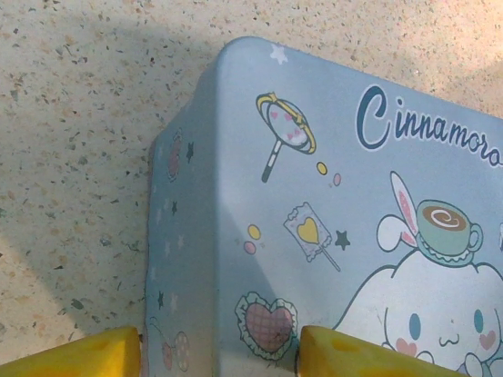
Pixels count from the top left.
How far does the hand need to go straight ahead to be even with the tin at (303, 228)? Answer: Approximately 0.8 in.
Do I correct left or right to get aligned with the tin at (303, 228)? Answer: Hmm, right.
